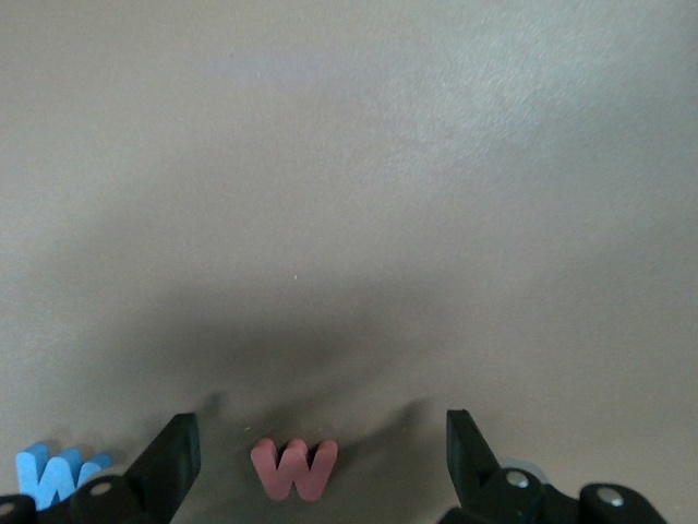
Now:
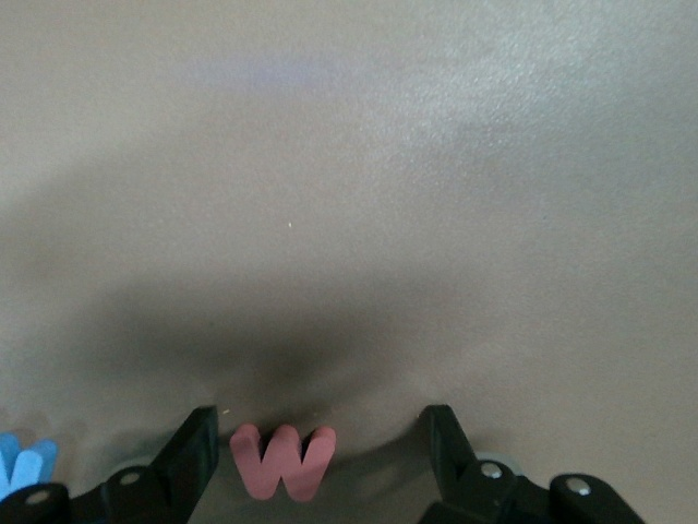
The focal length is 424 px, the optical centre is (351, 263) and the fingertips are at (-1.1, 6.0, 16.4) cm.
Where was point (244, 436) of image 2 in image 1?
[263, 448]
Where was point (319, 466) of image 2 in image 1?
[324, 472]
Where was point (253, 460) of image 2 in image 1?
[270, 468]
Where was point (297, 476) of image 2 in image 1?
[306, 480]
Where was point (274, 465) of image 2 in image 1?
[287, 472]
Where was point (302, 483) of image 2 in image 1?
[311, 485]
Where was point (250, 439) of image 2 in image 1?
[267, 451]
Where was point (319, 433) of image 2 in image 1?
[323, 445]
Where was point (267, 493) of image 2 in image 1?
[283, 495]
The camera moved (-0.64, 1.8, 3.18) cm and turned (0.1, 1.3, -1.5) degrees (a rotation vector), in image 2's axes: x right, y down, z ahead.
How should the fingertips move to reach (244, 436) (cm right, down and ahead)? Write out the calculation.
Same point in image 1: (263, 448)
Lens distortion: small, but the parallax is too slight for a reliable depth
Estimated depth ~ 14.4 cm
Right of the camera = (x - centre x) * depth / focal length = (244 - 351) * 14.4 / 424 = -3.6 cm
Down from the camera = (y - centre y) * depth / focal length = (436 - 263) * 14.4 / 424 = 5.9 cm
From the fingertips = (right, down, depth) - fingertips = (-3.6, 5.9, 14.4) - (-1.1, 6.0, 16.4) = (-2.5, -0.1, -2.0) cm
Between the fingers? maybe
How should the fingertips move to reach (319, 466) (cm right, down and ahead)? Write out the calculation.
Same point in image 1: (324, 472)
Lens distortion: small
Without the rotation = (324, 472) rotated by (-0.1, -1.3, 1.5) degrees = (309, 472)
Parallax in x = 309 - 319 = -10 px
Pixels from centre = 309 - 351 = -42 px
Depth = (focal length * move right - pixels from centre * move ahead) / parallax = (424 * (-0.64) - (-42) * 3.18) / (-10) = (-271.36 - (-133.56)) / (-10) = -137.8 / (-10) = 13.8 cm
Right of the camera = (x - centre x) * depth / focal length = (319 - 351) * 13.8 / 424 = -1.0 cm
Down from the camera = (y - centre y) * depth / focal length = (466 - 263) * 13.8 / 424 = 6.6 cm
From the fingertips = (right, down, depth) - fingertips = (-1.0, 6.6, 13.8) - (-1.1, 6.0, 16.4) = (0.1, 0.6, -2.6) cm
Between the fingers? maybe
